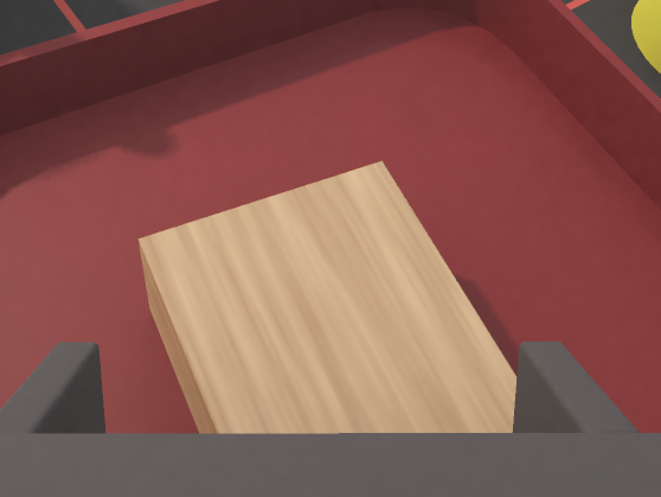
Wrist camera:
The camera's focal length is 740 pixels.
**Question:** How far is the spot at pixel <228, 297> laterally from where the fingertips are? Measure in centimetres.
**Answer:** Just about 1.5 cm to the left.

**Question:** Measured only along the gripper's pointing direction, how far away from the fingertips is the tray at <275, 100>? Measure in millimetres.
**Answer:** Around 103 mm to go.

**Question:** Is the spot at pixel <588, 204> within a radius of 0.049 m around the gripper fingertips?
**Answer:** nope

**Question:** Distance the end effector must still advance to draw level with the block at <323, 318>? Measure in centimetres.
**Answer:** The block at <323, 318> is 2.2 cm ahead.

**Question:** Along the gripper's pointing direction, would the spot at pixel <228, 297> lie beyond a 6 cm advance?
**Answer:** nope

